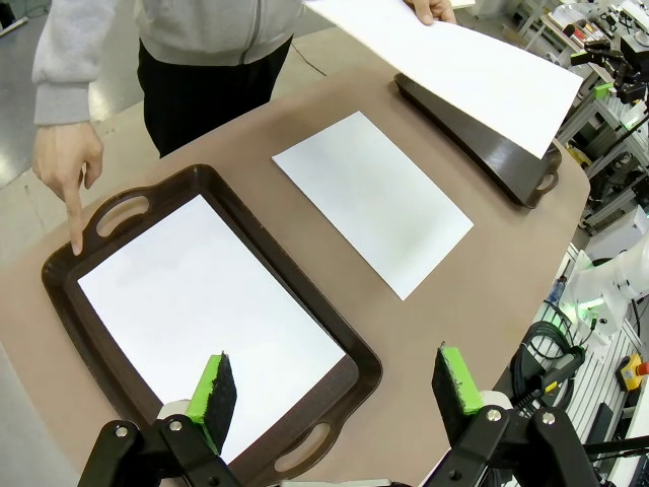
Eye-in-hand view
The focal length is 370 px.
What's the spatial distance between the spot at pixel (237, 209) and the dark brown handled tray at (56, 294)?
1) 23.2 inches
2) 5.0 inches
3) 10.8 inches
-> 3) 10.8 inches
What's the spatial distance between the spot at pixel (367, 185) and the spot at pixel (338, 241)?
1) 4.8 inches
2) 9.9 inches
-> 1) 4.8 inches
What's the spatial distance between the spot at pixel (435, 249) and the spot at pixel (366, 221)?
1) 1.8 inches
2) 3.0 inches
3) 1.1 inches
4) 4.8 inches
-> 4) 4.8 inches
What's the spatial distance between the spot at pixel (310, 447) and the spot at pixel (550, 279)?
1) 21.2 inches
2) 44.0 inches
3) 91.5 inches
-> 1) 21.2 inches
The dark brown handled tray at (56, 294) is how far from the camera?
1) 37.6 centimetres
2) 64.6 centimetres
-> 1) 37.6 centimetres
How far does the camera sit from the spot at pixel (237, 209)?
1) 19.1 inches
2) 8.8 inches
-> 1) 19.1 inches
